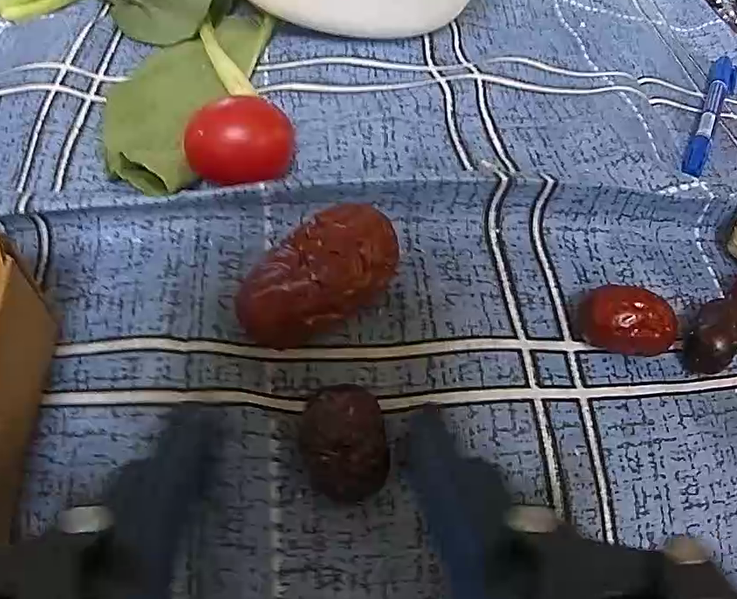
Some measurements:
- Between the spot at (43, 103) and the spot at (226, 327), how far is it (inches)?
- 5.0 in
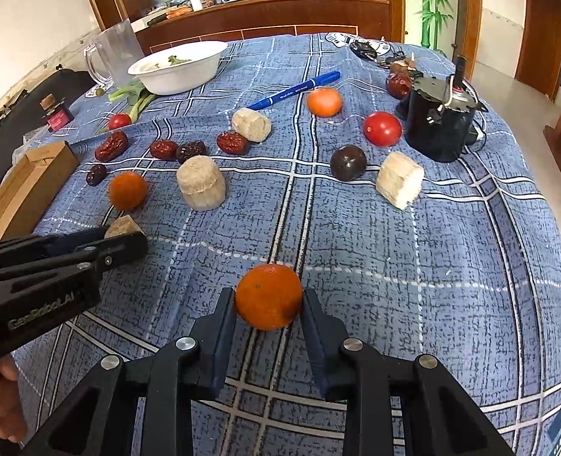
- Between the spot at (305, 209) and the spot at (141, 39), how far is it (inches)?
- 52.9 in
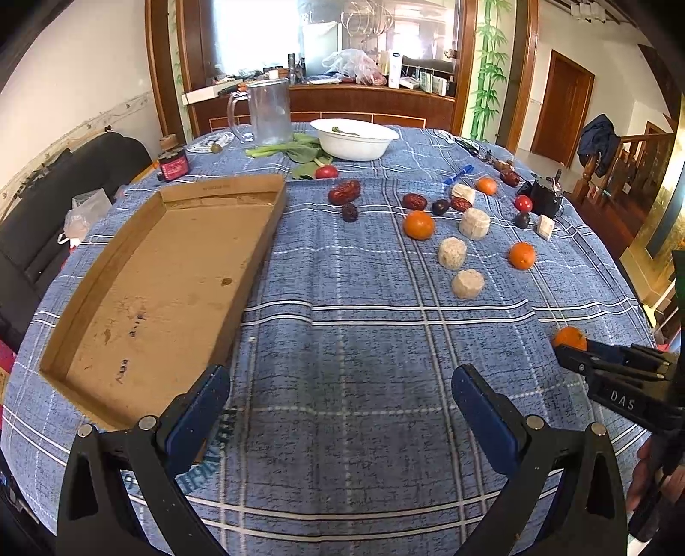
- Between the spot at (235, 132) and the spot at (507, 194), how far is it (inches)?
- 20.4 in
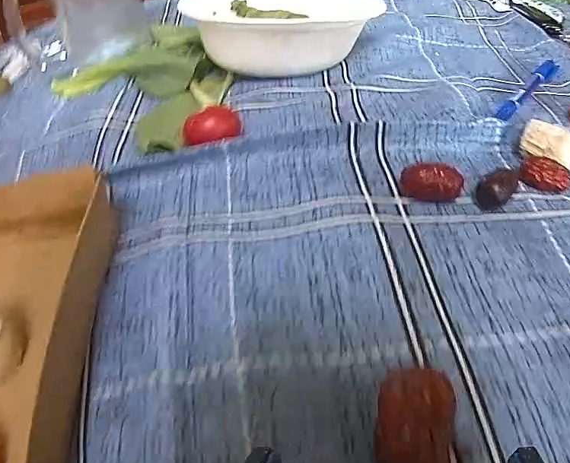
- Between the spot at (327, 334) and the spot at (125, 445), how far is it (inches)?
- 3.6 in
